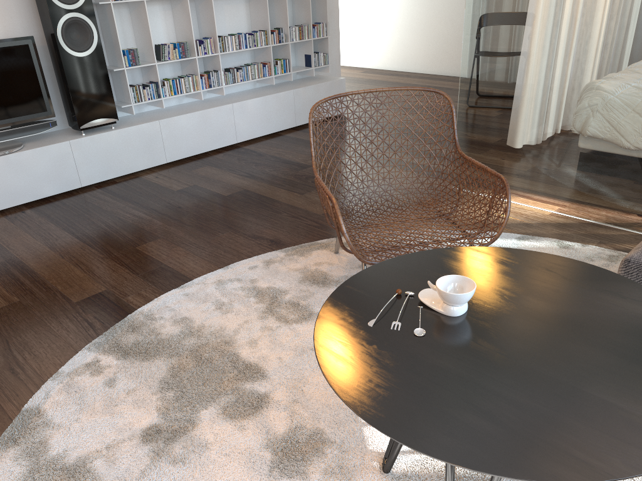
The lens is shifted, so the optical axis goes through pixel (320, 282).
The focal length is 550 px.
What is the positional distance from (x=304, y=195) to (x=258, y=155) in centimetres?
97

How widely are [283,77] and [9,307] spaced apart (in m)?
3.27

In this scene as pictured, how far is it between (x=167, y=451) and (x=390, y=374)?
31.5 inches

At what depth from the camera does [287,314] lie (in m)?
2.20

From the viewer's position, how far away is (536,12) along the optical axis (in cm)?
265

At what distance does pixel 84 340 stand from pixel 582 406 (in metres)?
1.77

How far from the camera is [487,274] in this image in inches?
57.2

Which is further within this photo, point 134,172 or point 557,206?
point 134,172

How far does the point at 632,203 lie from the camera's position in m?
2.67

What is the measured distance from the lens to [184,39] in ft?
13.4

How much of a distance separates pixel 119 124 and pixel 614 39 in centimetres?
300

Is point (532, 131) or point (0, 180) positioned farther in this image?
point (0, 180)

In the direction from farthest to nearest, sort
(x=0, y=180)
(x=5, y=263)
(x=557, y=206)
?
(x=0, y=180) > (x=557, y=206) > (x=5, y=263)

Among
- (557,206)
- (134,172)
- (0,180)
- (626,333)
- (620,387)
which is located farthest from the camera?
(134,172)

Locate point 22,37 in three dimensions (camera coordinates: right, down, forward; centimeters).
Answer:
(-176, -144, 327)

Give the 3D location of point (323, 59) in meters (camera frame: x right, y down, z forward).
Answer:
(0.03, -2.00, 4.98)

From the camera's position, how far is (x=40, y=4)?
10.6 ft

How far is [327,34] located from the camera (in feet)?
16.0

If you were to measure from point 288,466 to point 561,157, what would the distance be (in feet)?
7.15

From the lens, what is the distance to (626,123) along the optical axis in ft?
8.38

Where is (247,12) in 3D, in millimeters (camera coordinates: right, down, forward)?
(-594, -2192, 4507)

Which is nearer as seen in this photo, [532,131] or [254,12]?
[532,131]

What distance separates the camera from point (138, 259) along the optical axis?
8.87ft
